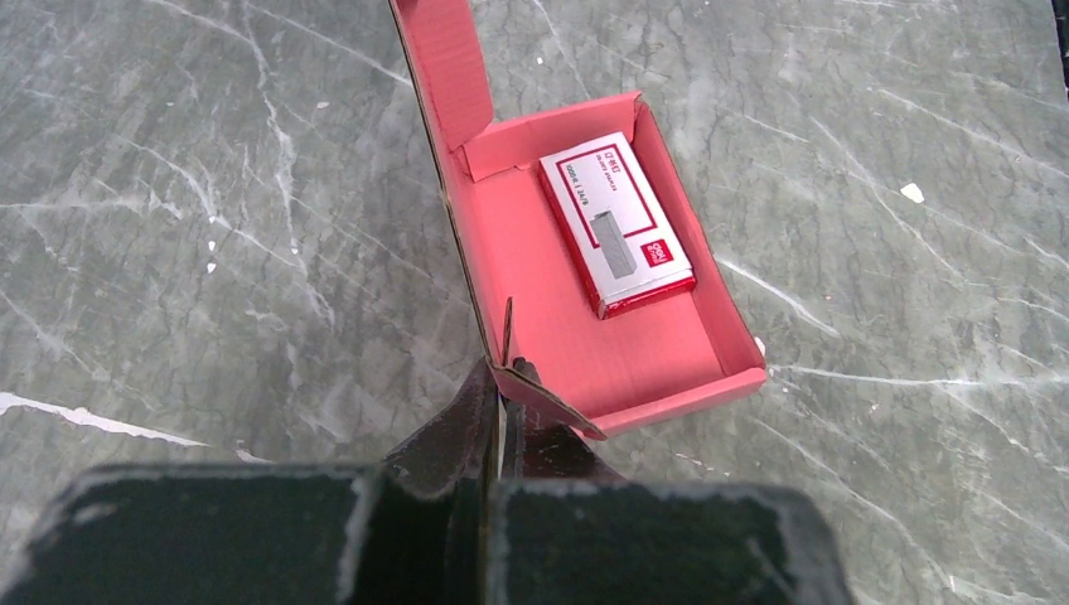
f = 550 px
The way the paper box at column 542, row 316 must go, vertically in the frame, to land at the upright lid is up.
direction to move the red-and-white carton at column 615, row 226 to reach the upright lid, left or right: left
To get to the spot where the paper box at column 542, row 316 is, the red-and-white carton at column 615, row 226 should go, by the camera's axes, 3cm to the left, 4cm down and 0cm forward.
